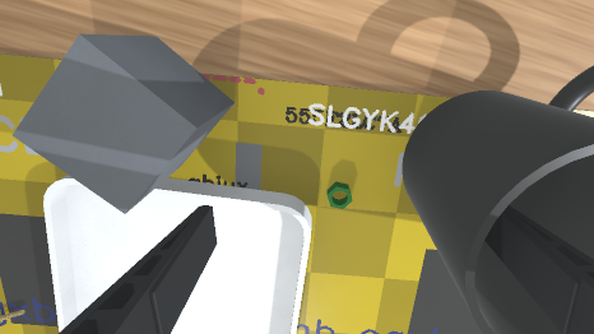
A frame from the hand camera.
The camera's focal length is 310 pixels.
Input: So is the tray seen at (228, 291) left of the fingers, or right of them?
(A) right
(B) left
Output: B
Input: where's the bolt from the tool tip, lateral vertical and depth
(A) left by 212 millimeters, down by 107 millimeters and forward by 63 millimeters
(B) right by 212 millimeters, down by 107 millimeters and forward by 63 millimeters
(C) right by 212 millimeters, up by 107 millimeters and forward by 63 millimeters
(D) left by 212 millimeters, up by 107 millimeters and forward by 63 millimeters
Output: A
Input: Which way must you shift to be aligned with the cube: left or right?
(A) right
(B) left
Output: B
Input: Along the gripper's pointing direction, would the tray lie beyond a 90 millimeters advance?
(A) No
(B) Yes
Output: A
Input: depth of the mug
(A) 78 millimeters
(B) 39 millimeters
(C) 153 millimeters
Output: C
